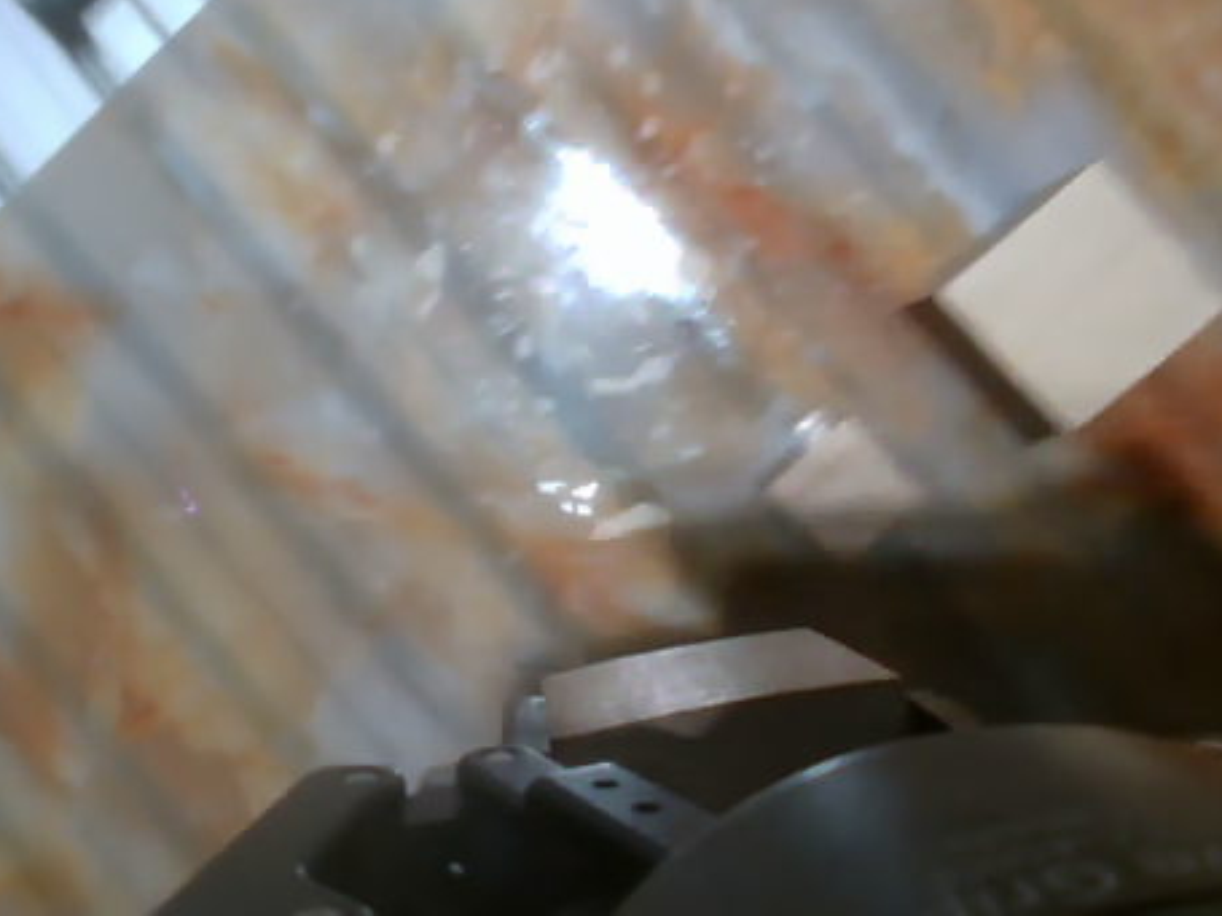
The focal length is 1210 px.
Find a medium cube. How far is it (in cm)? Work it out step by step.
Pixel: (1075, 291)
Edges: (1003, 364), (1164, 230)
Size in pixels = √((1164 - 1003)² + (364 - 230)²) = 209 px
True size ≈ 5.0 cm
Depth = focal length × true size / size in pixels = 1210 × 5.0 / 209 = 28.9 cm
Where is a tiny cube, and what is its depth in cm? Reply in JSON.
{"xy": [844, 476], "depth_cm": 32.7}
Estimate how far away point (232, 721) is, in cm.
37.7
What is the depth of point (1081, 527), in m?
0.352
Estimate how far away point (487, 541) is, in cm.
36.8
